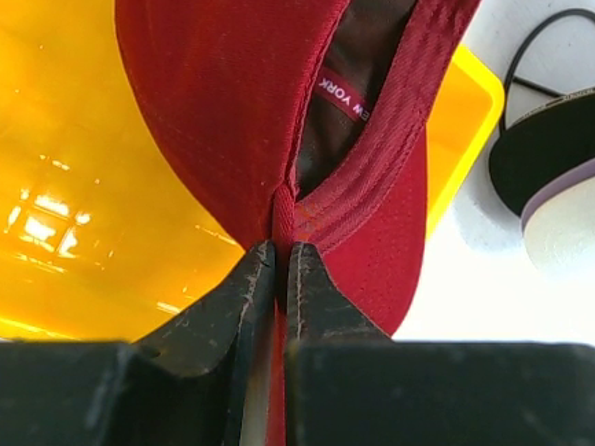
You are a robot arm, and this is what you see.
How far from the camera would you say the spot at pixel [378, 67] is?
27.3 centimetres.

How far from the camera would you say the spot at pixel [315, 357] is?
3.5 centimetres.

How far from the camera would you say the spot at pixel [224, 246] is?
35.4 centimetres.

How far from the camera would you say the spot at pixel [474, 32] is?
38.7 centimetres.

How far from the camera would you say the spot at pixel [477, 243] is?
46.4 centimetres.

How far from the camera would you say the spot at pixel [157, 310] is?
34.5 centimetres.

